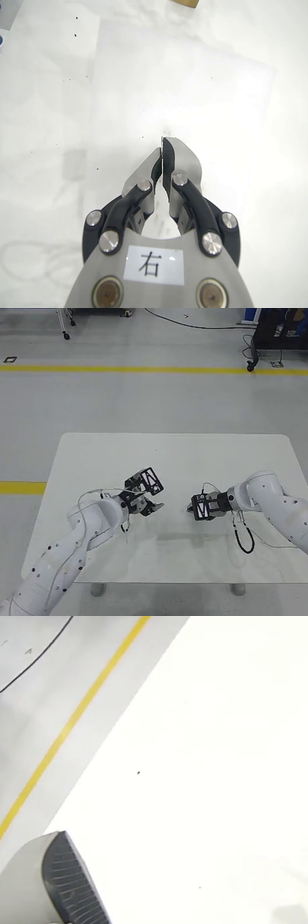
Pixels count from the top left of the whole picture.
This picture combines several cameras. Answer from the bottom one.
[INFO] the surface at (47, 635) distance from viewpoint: 116.5 inches
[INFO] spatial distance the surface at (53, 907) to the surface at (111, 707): 75.4 inches
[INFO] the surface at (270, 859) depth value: 9.7 inches
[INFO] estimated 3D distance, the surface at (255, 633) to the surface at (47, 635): 112.3 inches
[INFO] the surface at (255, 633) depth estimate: 15.2 inches
